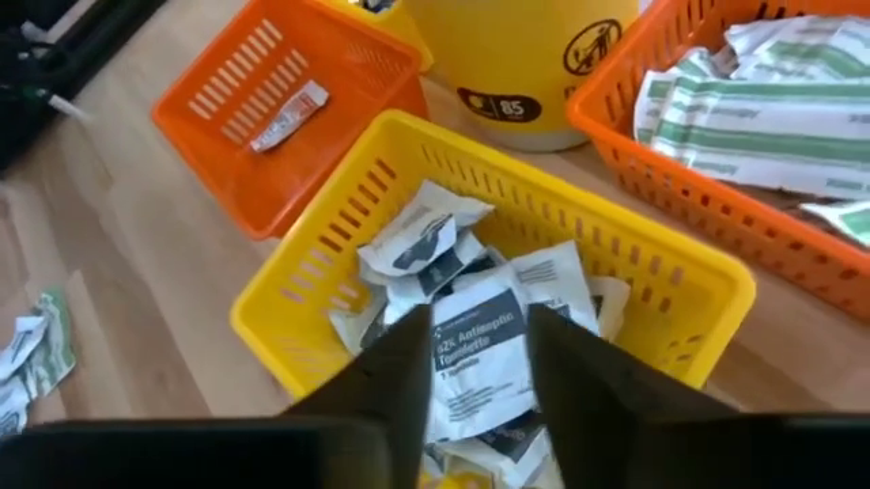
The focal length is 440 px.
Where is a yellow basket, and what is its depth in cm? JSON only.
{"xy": [693, 285], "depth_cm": 13.6}
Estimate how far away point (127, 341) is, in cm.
28.5
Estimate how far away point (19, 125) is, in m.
0.431
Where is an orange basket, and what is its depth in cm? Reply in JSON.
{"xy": [291, 42], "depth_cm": 29.5}
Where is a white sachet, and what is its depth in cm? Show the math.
Pixel: (481, 375)
Endpoints: (469, 287), (481, 432)
Span in pixels = sqrt((481 - 469)**2 + (432 - 287)**2) = 145 px
Real span ~ 5.3 cm
Depth = focal length * real span / span in pixels = 440 * 5.3 / 145 = 16.1 cm
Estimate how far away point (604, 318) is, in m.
0.161
